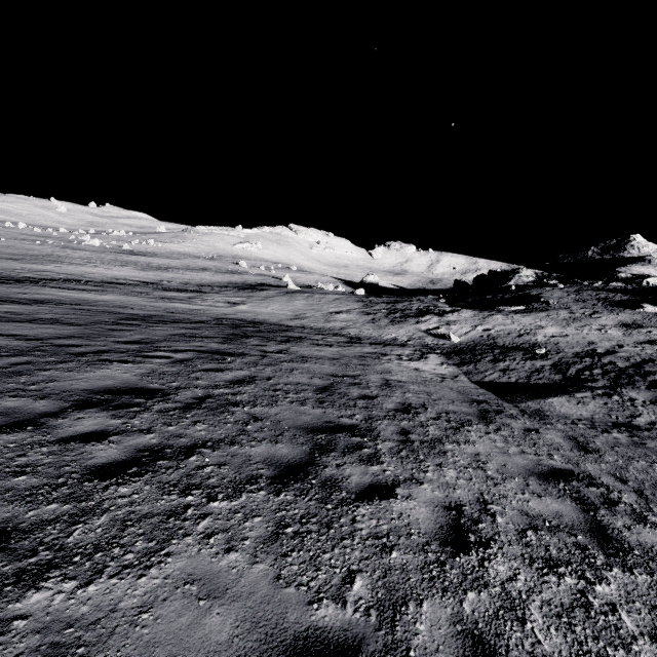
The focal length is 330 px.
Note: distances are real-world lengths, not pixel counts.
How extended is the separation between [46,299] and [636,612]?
22.5 m

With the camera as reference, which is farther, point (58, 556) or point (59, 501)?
point (59, 501)

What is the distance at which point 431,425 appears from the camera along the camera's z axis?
7168mm

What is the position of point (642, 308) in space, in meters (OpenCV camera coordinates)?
(29.48, -1.88, 30.88)

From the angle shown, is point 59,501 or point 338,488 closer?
point 59,501

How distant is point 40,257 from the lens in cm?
3753

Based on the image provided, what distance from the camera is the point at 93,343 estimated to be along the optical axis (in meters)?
9.63

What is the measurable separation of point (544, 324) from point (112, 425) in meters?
28.1

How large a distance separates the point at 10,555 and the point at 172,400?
3.76 meters

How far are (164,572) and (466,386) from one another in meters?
11.8

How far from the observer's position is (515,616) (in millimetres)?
2859

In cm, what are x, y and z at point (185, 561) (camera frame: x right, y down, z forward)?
(-126, 204, 289)

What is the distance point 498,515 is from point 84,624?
4409 mm

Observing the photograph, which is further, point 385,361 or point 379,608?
point 385,361

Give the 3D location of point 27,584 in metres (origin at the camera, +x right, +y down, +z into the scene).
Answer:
(-2.28, 1.93, 2.48)

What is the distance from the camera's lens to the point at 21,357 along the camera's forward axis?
24.5ft

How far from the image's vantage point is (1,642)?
6.90ft

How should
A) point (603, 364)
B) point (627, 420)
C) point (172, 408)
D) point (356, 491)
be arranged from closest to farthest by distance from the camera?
point (356, 491), point (172, 408), point (627, 420), point (603, 364)

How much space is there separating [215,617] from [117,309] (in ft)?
58.4

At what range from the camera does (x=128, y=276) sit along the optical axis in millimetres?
34281

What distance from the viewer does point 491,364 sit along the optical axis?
16.4 metres

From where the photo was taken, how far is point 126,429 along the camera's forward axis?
198 inches

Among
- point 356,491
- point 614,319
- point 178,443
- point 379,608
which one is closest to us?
point 379,608
